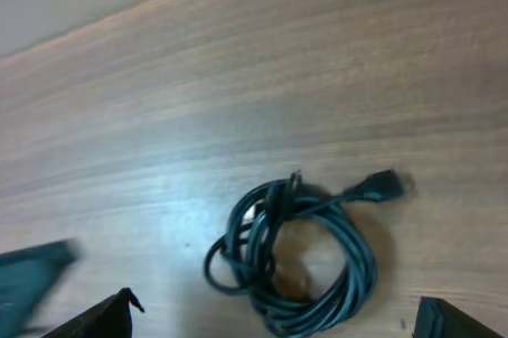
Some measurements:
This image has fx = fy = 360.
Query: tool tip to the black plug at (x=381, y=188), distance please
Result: about 19.6 cm
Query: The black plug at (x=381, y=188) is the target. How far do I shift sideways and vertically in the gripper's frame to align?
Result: 7.5 cm right and 4.7 cm down
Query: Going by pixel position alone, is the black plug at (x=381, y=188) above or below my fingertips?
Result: above
